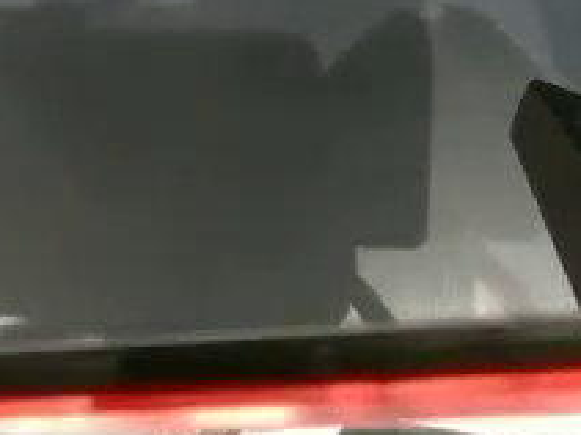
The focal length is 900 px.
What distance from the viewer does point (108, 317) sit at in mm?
167

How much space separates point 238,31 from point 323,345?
6.0 cm

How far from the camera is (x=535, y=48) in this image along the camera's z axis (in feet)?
0.56

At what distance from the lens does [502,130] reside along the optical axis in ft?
0.57

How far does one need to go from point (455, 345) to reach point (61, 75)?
0.290 feet

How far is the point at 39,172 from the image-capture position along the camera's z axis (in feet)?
0.54

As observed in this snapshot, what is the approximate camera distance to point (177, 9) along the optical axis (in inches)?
6.42

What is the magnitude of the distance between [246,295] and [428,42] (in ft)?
0.19

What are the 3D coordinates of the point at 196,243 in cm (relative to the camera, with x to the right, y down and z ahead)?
(-1.8, 0.5, 16.8)

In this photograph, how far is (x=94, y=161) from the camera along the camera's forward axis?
165mm

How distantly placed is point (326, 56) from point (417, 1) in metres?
0.02

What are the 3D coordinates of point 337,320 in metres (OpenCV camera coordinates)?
(0.008, 0.019, 0.173)

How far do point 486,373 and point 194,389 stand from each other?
0.05 meters

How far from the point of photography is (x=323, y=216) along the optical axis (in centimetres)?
17.1

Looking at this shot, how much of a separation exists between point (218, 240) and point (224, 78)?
0.03m

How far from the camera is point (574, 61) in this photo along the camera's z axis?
17.4 cm

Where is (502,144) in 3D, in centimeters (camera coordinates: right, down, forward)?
(3.7, -1.3, 17.4)

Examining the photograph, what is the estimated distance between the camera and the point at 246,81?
0.546ft
